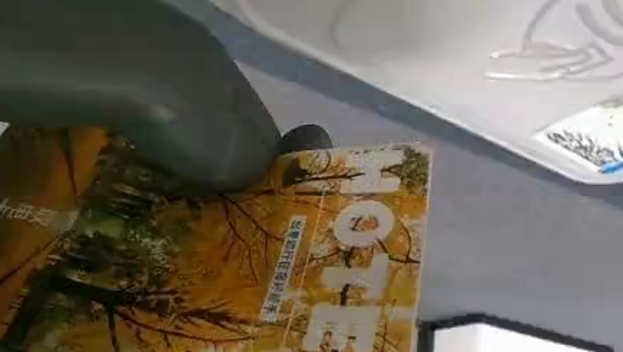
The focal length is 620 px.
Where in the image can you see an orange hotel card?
[224, 276]

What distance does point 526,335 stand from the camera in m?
3.37

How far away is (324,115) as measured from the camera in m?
1.63

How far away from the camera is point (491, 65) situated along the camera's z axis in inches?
4.76

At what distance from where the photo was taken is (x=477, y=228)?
2.13m

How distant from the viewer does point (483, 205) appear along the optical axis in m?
1.95

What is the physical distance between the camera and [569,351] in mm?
3460

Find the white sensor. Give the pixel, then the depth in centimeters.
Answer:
[582, 15], 10.6 centimeters

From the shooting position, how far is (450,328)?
11.317 ft
